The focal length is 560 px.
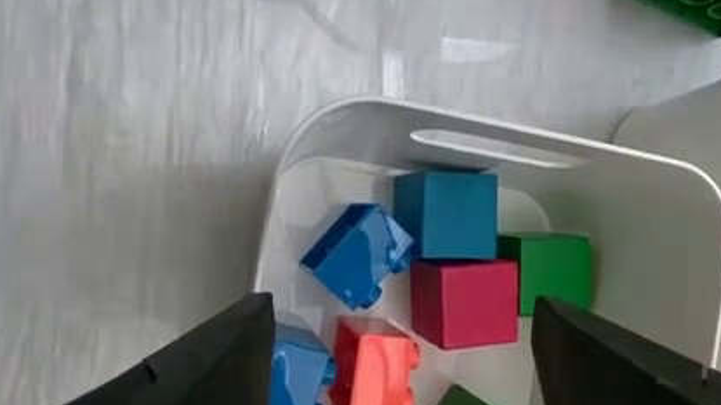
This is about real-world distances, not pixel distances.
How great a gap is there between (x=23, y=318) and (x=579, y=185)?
0.673ft

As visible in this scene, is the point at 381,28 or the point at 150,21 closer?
the point at 150,21

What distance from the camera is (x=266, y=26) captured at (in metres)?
0.215

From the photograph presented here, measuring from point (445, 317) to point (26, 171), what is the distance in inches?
6.08

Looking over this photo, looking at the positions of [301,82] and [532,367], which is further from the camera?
[532,367]

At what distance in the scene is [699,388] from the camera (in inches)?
2.59

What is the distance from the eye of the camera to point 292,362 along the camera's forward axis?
18.2 cm

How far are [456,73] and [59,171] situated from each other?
156 mm

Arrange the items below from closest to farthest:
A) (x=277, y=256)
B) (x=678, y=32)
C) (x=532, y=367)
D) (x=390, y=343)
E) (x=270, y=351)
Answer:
(x=270, y=351) < (x=390, y=343) < (x=277, y=256) < (x=532, y=367) < (x=678, y=32)

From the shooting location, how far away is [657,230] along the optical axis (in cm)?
19.2

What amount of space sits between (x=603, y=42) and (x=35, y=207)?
24.1 cm

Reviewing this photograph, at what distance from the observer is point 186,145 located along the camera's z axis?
207mm

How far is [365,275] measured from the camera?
19.5cm

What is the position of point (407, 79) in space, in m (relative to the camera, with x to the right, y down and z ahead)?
(0.019, -0.050, 0.230)

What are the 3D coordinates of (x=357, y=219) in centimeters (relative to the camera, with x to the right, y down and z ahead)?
(-0.1, 0.6, 20.0)

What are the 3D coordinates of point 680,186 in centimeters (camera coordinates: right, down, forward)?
(9.9, -0.5, 17.4)

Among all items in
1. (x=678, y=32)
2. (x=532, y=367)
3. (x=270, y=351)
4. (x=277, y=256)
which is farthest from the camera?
(x=678, y=32)

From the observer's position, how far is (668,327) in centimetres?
18.5

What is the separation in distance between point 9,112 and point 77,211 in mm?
40

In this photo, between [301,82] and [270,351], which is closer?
[270,351]

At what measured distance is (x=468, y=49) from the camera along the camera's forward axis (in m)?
0.237

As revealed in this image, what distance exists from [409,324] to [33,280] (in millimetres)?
139

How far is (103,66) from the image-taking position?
0.657 ft
